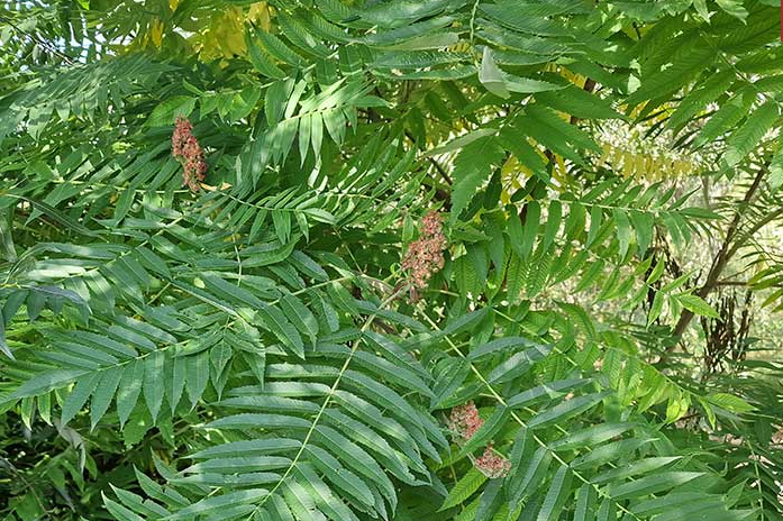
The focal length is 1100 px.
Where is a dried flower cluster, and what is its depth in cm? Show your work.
Pixel: (426, 250)
Edge pixels: (416, 286), (437, 211)
Size in pixels = √((437 - 416)² + (286 - 211)²) = 78 px
Actual size ≈ 13.0 cm
Depth = focal length · actual size / size in pixels = 1100 · 13.0 / 78 = 183.3 cm
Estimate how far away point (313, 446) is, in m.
1.651
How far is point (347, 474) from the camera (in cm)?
160.9
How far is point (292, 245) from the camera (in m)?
1.813
